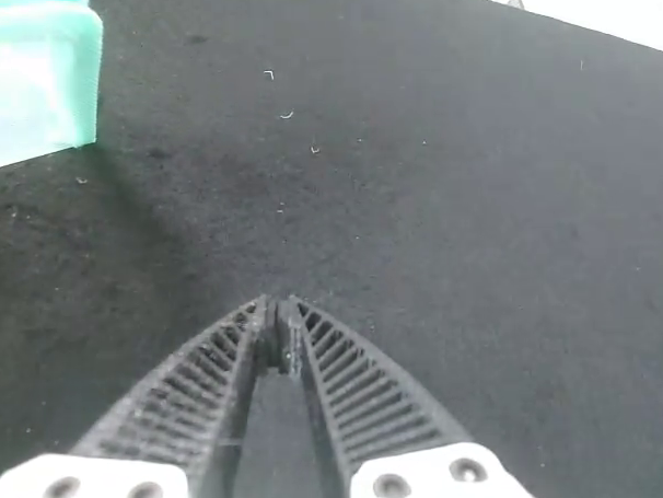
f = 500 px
Which one's nearer, the spot at pixel [105, 147] or the spot at pixel [136, 21]? spot at pixel [105, 147]
does the camera sit more than 20 cm from the spot at pixel [368, 140]
(Y/N) Y
How far back from the lens is the spot at pixel [272, 417] in cm? Digits only. 18.5
